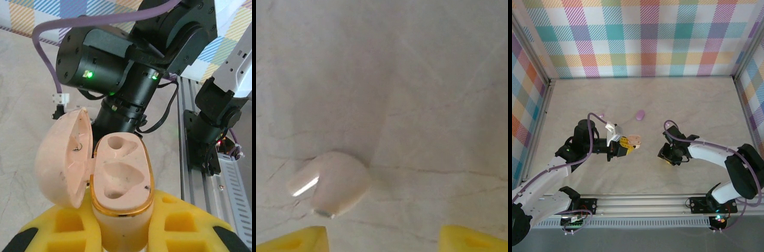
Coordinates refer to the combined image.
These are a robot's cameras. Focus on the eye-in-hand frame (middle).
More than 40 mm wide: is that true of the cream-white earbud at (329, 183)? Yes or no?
No
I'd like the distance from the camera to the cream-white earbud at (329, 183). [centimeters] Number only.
9.8
